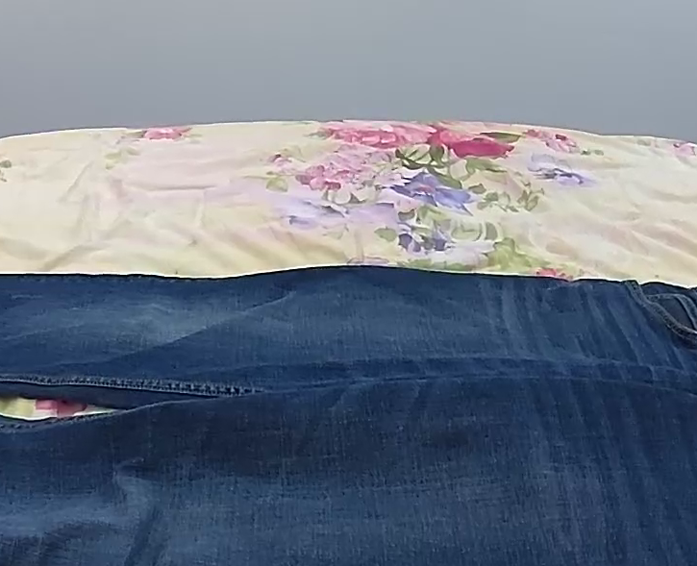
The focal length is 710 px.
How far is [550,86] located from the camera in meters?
2.131

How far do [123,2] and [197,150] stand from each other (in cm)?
122.8

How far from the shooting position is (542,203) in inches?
34.48

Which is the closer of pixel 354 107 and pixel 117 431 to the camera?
pixel 117 431

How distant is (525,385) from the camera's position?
458 mm

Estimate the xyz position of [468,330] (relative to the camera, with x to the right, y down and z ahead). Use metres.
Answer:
(0.101, 0.038, 0.600)

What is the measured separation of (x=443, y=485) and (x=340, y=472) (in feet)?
0.205

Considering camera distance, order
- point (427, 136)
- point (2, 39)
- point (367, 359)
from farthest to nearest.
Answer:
point (2, 39) > point (427, 136) > point (367, 359)

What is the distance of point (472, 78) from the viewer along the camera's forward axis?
2106 millimetres

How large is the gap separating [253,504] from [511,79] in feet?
6.417

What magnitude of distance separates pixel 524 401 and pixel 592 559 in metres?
0.117

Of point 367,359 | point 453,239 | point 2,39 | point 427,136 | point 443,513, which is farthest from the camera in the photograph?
point 2,39

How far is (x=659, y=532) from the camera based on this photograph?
37.5cm

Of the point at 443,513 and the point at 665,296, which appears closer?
the point at 443,513

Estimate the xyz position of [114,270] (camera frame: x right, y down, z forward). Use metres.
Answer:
(-0.231, -0.017, 0.693)

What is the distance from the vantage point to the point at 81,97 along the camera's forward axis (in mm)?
2085

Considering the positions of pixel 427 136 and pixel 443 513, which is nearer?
pixel 443 513

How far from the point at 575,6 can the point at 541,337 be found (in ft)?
5.848

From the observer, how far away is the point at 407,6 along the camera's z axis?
200.1 cm

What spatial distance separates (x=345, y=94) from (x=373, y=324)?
1619 mm

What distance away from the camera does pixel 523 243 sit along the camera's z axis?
2.534ft

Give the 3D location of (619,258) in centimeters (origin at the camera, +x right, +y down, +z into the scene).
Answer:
(29.9, -3.5, 76.1)

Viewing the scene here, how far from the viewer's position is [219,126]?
3.723 feet
